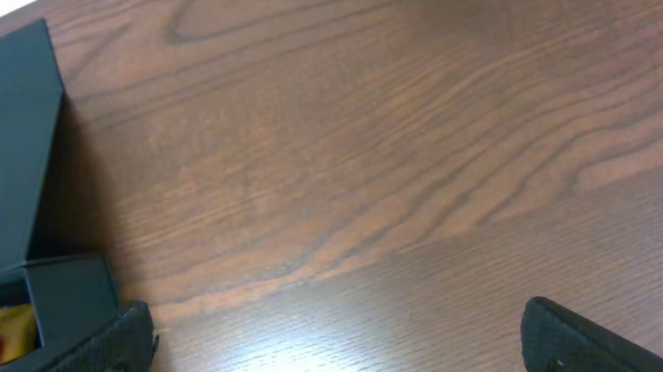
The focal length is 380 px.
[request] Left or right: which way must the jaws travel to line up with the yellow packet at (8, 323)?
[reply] left
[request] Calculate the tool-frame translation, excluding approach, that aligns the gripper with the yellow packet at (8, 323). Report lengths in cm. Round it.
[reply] left: 30cm, down: 19cm
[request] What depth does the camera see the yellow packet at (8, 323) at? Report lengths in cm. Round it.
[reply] about 35cm
